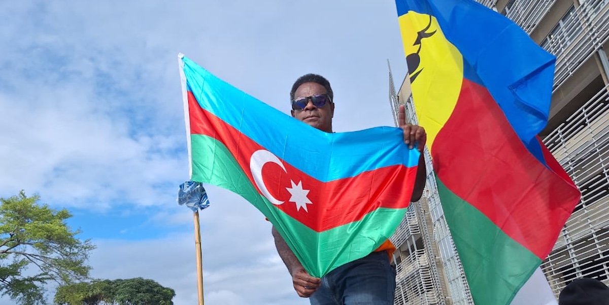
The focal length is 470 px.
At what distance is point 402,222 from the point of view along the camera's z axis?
105 ft

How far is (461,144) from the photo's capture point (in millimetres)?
3549

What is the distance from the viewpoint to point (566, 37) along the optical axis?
12609mm

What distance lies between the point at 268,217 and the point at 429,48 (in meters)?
2.15

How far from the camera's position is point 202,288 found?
3.56m

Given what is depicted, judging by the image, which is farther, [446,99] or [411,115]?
[411,115]

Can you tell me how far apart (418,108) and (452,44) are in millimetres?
589

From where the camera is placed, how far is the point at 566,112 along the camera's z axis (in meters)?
15.2

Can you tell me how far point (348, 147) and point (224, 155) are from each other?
3.20ft

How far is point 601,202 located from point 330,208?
36.5 ft

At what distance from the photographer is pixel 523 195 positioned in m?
3.20

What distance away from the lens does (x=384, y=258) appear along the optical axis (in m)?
2.77

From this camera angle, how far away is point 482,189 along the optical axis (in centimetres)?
332

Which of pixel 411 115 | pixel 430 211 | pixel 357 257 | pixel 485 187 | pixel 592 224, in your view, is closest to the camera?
pixel 357 257

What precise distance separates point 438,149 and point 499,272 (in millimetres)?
1041

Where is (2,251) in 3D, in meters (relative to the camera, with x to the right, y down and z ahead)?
(-14.52, 4.74, 22.66)

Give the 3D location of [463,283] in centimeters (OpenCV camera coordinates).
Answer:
(781, 644, 2314)

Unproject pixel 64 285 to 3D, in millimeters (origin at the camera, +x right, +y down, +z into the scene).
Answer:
(-11825, 6544, 23250)

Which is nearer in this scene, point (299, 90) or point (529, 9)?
point (299, 90)

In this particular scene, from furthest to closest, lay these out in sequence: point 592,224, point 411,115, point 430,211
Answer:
point 430,211 → point 411,115 → point 592,224

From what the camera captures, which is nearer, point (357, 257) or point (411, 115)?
point (357, 257)

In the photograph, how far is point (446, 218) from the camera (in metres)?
3.40

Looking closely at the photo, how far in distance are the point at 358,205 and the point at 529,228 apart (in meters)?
1.15
